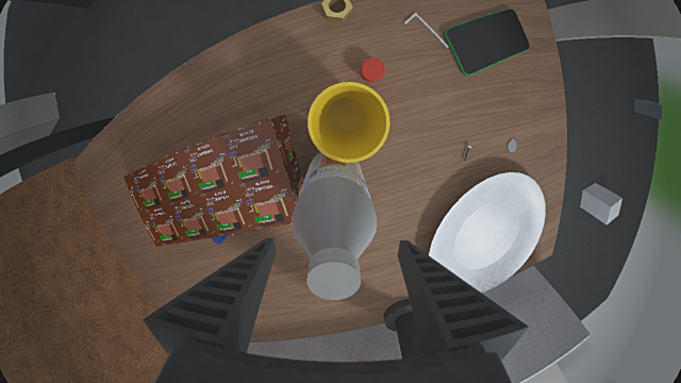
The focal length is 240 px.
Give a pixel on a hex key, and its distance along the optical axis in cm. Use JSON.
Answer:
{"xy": [427, 26], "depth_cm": 23.9}

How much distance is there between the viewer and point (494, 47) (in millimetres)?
240

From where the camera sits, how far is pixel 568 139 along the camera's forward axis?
116.6 centimetres

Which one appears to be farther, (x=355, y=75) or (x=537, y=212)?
(x=537, y=212)

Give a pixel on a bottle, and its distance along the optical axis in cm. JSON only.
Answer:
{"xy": [333, 226], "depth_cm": 14.8}

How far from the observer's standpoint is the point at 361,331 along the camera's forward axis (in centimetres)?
54.3

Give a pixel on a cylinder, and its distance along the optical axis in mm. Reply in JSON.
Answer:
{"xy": [371, 69], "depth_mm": 247}

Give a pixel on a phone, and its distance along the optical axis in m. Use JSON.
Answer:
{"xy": [486, 40], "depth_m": 0.237}

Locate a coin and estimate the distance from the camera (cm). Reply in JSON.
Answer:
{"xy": [512, 146], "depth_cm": 30.1}

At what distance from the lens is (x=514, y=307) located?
1.396 feet

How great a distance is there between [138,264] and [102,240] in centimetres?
10.8

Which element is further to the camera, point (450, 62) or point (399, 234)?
point (399, 234)

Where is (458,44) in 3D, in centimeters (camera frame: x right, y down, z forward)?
(15.2, -19.1, 24.2)

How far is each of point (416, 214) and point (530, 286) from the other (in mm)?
453

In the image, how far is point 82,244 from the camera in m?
0.28

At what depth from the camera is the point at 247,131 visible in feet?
0.74

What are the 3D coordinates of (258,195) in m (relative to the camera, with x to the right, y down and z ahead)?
(-0.091, 0.004, 0.253)

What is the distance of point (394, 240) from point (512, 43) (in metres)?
0.36

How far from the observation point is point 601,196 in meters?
1.14

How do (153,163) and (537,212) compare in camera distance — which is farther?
(537,212)

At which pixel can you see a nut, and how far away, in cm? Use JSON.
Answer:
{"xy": [336, 16], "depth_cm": 22.5}

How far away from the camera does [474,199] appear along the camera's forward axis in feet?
1.05

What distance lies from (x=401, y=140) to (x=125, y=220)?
0.53m
